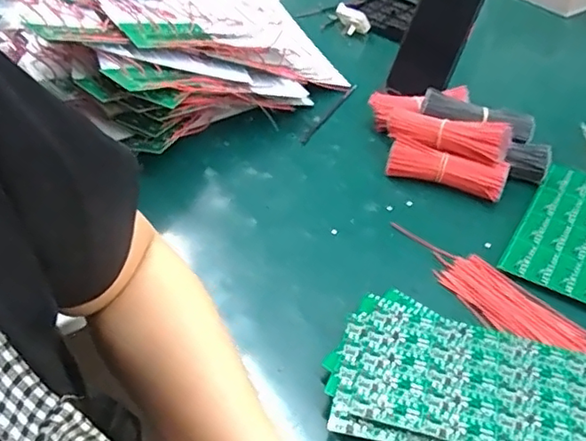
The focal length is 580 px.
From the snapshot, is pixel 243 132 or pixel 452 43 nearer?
pixel 243 132

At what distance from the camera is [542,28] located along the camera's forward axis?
0.969 meters

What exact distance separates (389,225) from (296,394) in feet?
0.669

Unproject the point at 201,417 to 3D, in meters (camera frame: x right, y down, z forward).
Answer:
(-0.050, 0.106, 0.313)

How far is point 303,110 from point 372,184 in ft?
0.498

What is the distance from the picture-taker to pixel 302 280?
513 millimetres

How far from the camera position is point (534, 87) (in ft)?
3.331

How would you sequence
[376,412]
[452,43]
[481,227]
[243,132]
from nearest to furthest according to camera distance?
[376,412], [481,227], [243,132], [452,43]

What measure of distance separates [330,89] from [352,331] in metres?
0.386

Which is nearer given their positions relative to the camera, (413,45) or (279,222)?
(279,222)

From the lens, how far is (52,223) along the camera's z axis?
0.847 feet

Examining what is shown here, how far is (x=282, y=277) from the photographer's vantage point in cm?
51.7

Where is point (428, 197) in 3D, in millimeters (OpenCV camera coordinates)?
(141, -24, 603)

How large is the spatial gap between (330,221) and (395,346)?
16.5cm

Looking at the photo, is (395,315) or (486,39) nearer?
(395,315)

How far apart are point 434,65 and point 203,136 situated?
0.540 metres

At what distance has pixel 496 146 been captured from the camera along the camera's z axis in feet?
1.894

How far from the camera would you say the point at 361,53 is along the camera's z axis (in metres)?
0.870

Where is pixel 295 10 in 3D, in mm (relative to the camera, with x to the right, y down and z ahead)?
(4, -346, 955)

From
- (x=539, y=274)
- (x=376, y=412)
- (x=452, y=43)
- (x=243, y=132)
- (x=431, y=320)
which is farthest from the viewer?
(x=452, y=43)

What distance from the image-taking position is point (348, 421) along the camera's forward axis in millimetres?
386

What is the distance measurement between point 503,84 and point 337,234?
0.668m

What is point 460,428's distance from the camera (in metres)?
0.380
